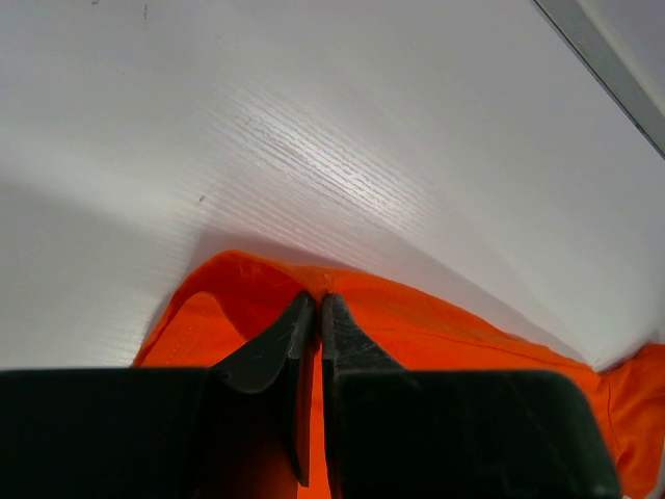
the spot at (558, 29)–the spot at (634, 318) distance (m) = 0.283
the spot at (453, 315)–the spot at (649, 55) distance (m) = 0.246
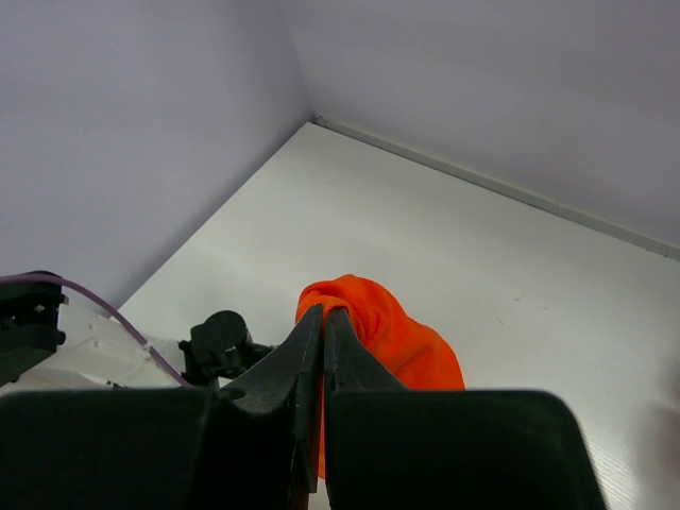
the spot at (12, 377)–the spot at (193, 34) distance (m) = 0.634
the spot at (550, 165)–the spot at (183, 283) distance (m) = 0.745
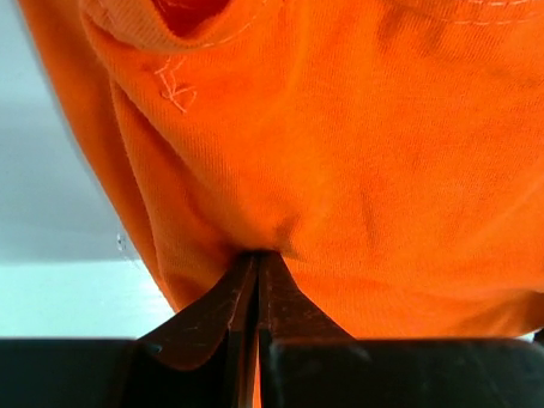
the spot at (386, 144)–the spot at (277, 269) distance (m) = 0.043
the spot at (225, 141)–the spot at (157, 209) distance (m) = 0.026
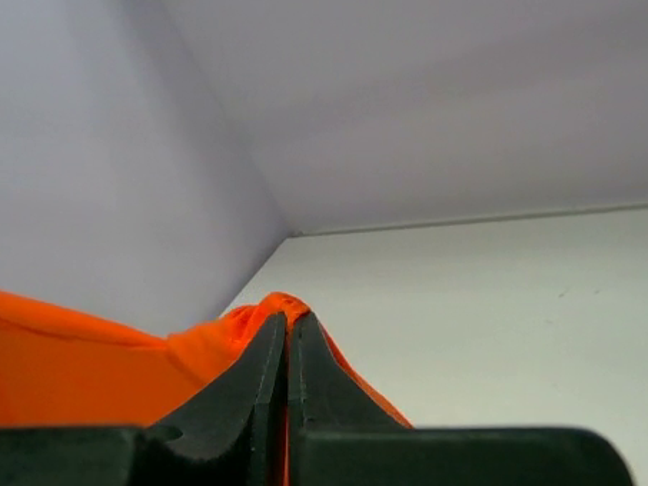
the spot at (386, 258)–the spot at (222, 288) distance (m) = 0.368
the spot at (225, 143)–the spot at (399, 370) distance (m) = 0.658
